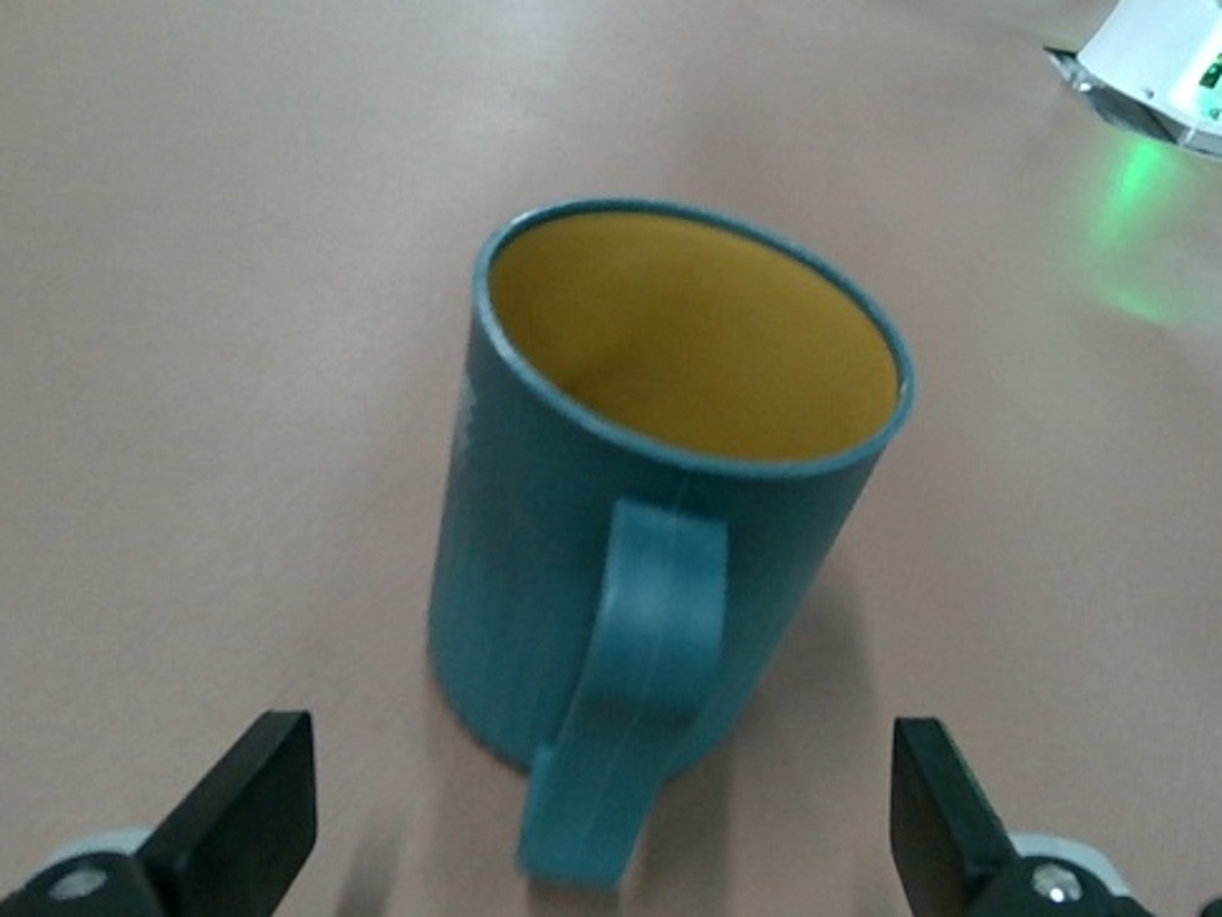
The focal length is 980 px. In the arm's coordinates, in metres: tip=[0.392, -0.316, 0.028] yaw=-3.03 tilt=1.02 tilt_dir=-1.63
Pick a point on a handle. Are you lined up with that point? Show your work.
Handle: pixel (647, 680)
Where the gripper would land if it went straight down: (607, 734)
Offset right in the picture: about -0.002 m
Offset up in the picture: about -0.014 m (measured in the arm's xy plane; from this camera angle, the point appears above the landing spot)
Picture right, in the arm's axes = (cos(yaw), sin(yaw)) = (cos(-3.03), sin(-3.03)) = (-0.994, -0.111)
Picture up, in the arm's axes = (-sin(yaw), cos(yaw)) = (0.111, -0.994)
Move = offset right * picture right + offset up * picture up = -0.002 * (-0.994, -0.111) + (-0.014) * (0.111, -0.994) = (0.000, 0.014) m
Target = tip + move = (0.392, -0.316) + (0.000, 0.014) = (0.392, -0.302) m
Distance to move = sqrt(0.000^2 + 0.014^2) = 0.014 m
Lined up (within 0.02 m)? 0.014 < 0.02, so yes
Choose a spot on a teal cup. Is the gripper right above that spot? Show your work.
Teal cup: pixel (688, 397)
Where the gripper would land if it went straight down: (607, 734)
Offset right in the picture: about 0.013 m
Offset up in the picture: about 0.078 m
Picture right, in the arm's axes = (cos(yaw), sin(yaw)) = (cos(-3.03), sin(-3.03)) = (-0.994, -0.111)
Picture up, in the arm's axes = (-sin(yaw), cos(yaw)) = (0.111, -0.994)
Move = offset right * picture right + offset up * picture up = 0.013 * (-0.994, -0.111) + 0.078 * (0.111, -0.994) = (-0.004, -0.079) m
Target = tip + move = (0.392, -0.316) + (-0.004, -0.079) = (0.388, -0.395) m
Distance to move = sqrt((-0.004)^2 + (-0.079)^2) = 0.079 m
Lined up (within 0.02 m)? 0.079 >= 0.02, so no
